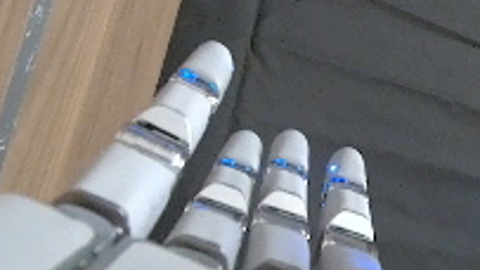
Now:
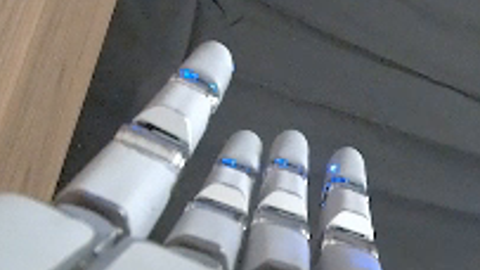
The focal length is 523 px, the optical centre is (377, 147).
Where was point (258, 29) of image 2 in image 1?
[324, 4]
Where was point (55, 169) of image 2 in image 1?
hidden
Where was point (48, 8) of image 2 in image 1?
out of view
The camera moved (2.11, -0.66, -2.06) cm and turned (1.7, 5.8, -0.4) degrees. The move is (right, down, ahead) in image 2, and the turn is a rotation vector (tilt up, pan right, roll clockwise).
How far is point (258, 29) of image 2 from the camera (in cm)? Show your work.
In image 1: (324, 4)
Lens distortion: small, but non-square pixels can throw off triangulation
Depth by eye ≈ 68.9 cm
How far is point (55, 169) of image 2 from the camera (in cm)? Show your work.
In image 1: hidden, so can't triangulate
Depth by eye ≈ 48.7 cm
